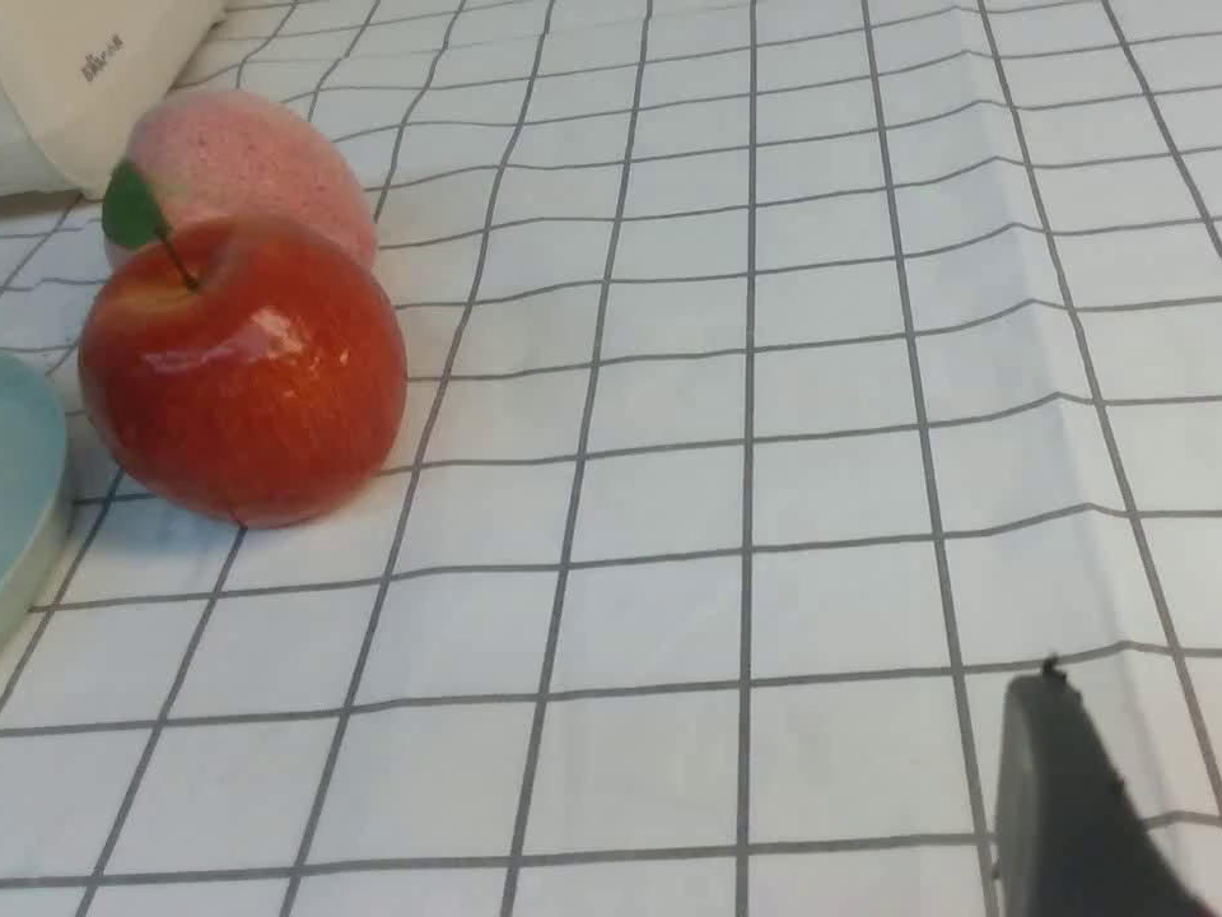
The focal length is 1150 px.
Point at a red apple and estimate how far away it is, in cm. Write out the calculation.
Location: (246, 367)
Edge pixels: (178, 503), (313, 232)
Size in the image = √((313 - 178)² + (503 - 232)²) = 303 px
Physical size ≈ 7.7 cm
Depth = focal length · physical size / size in the image = 1150 · 7.7 / 303 = 29.2 cm
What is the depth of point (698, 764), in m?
0.250
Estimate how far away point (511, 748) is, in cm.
26.1
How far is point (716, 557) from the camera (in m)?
0.290
